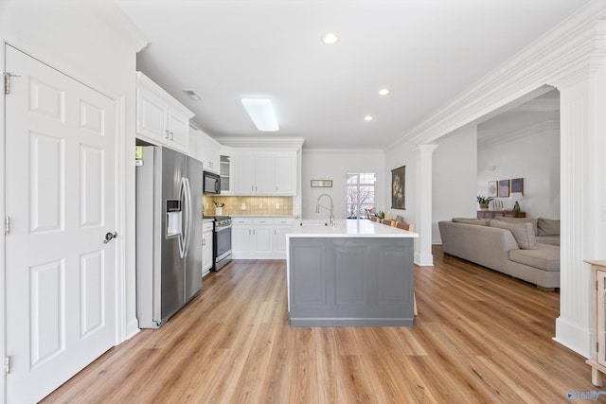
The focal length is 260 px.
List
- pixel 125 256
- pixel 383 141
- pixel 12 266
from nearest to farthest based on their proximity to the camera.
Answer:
pixel 12 266
pixel 125 256
pixel 383 141

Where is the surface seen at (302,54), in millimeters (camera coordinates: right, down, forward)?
(-5, -1450, 2588)

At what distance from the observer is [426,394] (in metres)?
1.66

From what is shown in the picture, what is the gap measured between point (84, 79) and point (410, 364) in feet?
10.4

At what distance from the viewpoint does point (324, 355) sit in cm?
210

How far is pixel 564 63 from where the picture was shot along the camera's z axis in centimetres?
220

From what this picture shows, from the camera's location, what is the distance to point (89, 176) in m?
1.93

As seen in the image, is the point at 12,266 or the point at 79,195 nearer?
the point at 12,266

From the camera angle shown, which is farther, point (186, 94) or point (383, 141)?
point (383, 141)

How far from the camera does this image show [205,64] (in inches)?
110

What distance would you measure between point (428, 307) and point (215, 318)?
237 centimetres

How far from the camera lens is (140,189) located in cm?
252

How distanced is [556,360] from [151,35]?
4219 mm

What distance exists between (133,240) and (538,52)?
160 inches

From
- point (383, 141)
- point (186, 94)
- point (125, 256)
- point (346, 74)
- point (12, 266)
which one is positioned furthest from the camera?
point (383, 141)

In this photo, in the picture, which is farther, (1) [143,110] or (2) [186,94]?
(2) [186,94]

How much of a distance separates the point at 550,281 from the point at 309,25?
424 cm

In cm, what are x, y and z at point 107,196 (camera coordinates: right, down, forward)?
(-157, -5, 211)

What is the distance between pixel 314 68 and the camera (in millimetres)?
2857

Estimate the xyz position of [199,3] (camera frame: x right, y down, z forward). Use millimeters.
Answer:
(-760, -1457, 1932)

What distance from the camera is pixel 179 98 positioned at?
3717 millimetres

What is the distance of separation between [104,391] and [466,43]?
3.91m

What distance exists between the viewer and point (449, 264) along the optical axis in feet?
16.6
